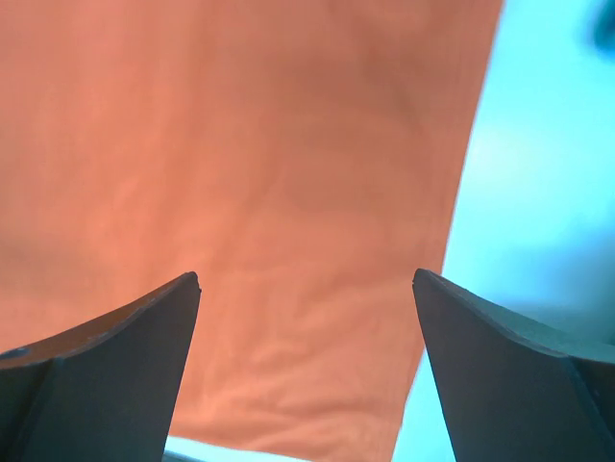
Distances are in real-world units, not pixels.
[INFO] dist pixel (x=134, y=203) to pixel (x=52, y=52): 12 centimetres.
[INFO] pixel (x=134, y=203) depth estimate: 30 centimetres.
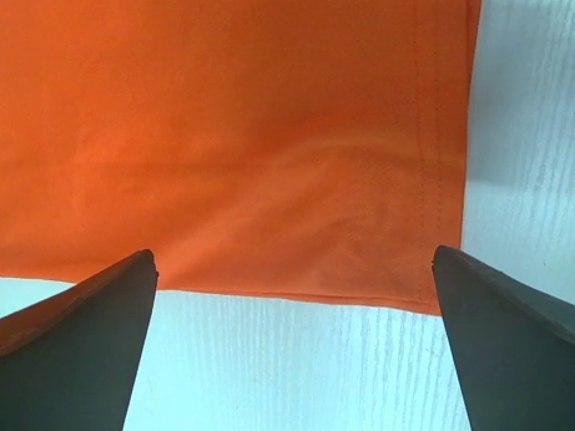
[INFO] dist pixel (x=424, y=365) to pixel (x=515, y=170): 11 centimetres.
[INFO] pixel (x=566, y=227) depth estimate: 18 centimetres.
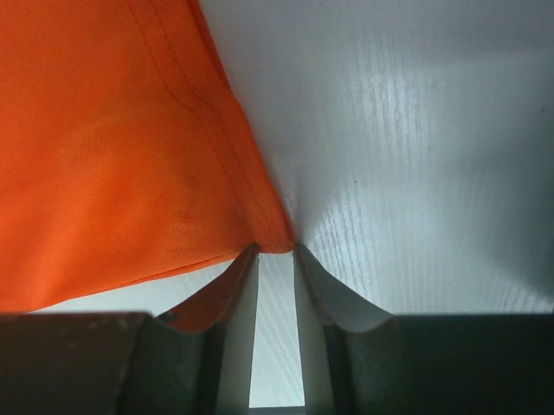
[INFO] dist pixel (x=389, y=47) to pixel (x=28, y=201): 15 centimetres.
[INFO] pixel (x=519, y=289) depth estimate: 17 centimetres.
